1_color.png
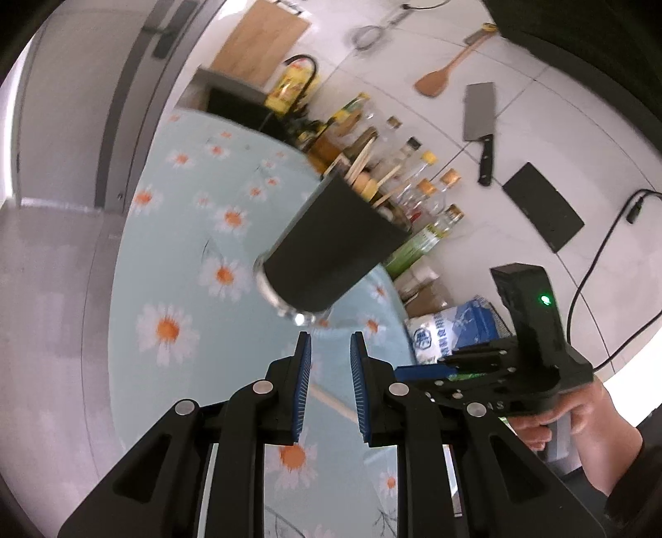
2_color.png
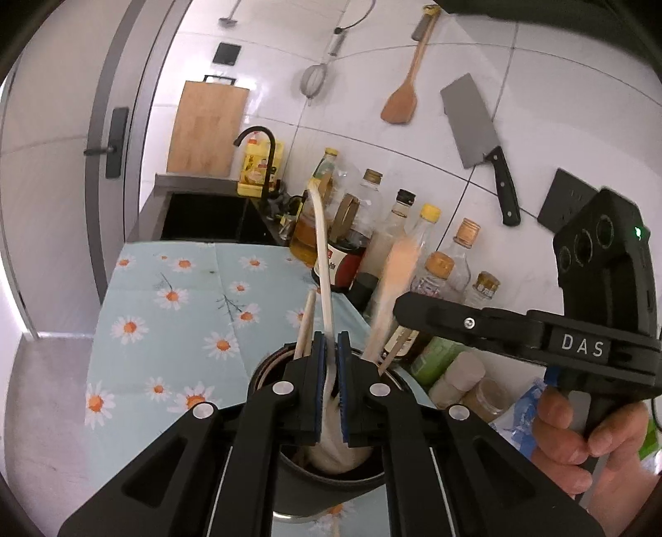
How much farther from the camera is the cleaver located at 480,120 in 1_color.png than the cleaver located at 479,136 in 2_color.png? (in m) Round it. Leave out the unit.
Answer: 0.11
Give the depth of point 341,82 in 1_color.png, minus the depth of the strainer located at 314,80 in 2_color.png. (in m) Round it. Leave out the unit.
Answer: 0.12
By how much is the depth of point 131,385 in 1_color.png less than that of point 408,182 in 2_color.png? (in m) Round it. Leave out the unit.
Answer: 0.33
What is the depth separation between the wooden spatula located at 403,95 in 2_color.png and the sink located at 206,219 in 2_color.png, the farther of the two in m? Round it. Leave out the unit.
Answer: 0.42
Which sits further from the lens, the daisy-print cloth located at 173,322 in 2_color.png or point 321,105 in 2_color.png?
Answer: point 321,105 in 2_color.png
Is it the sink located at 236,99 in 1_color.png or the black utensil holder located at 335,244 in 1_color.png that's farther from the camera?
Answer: sink
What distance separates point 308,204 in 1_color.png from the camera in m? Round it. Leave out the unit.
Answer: 0.25
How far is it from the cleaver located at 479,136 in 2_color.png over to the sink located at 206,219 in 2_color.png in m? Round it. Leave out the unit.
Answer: 0.90
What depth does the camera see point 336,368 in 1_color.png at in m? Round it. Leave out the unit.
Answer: 0.29
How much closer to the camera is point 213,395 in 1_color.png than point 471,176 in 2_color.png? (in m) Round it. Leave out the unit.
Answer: 0.17
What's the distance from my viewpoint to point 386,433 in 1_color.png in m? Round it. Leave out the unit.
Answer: 0.06
